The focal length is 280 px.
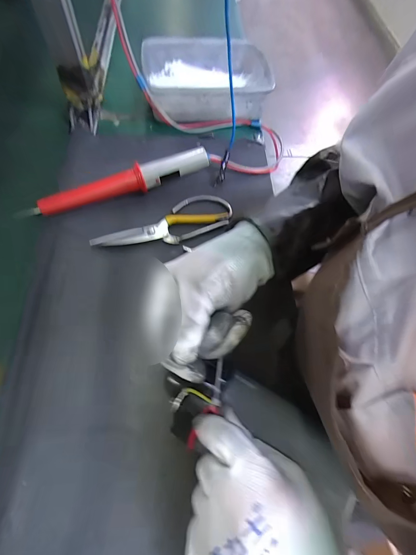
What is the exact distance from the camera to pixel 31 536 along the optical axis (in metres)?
0.249

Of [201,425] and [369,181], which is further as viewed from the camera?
[201,425]

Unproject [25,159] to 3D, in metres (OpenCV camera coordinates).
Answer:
(-0.382, -0.246, 0.591)

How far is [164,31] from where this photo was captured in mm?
1114

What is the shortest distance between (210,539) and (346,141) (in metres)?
0.271

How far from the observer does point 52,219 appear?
1.267 feet

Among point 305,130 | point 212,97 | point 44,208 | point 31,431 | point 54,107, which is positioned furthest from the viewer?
point 305,130

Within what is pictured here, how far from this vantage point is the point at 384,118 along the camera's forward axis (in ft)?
0.584

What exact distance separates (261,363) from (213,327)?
0.500 ft

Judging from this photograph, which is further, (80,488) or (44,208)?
(44,208)

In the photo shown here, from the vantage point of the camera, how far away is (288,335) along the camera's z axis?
0.345m

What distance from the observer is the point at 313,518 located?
172mm

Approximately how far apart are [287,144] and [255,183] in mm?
1384

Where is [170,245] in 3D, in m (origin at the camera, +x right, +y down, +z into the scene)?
(-0.053, -0.045, 0.398)

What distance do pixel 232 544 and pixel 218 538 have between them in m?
0.012

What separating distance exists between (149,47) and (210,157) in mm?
259

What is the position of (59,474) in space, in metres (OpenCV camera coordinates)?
(-0.142, 0.188, 0.270)

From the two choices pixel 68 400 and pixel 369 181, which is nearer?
pixel 369 181

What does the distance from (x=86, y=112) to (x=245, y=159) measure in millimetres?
282

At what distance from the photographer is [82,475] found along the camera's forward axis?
10.76 inches

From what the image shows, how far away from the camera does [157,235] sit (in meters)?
0.396

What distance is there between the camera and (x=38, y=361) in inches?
12.73

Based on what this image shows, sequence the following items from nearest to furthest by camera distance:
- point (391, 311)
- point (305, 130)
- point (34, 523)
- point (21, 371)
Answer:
point (391, 311), point (34, 523), point (21, 371), point (305, 130)
